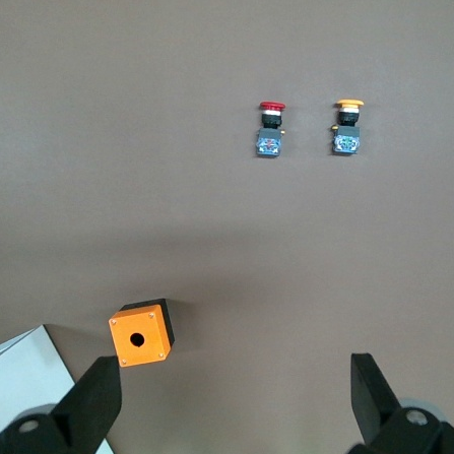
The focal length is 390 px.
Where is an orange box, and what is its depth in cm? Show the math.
Pixel: (140, 328)
Opposite edges: (113, 339), (171, 326)
Size in pixels = √((171 − 113)² + (339 − 326)²) = 59 px
Actual size ≈ 8.6 cm
Depth = focal length × actual size / size in pixels = 390 × 8.6 / 59 = 56.8 cm
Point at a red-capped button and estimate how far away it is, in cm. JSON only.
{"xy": [271, 106], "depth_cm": 57.1}
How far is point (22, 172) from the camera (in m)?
0.617
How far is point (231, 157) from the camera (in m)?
0.609
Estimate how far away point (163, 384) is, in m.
0.663
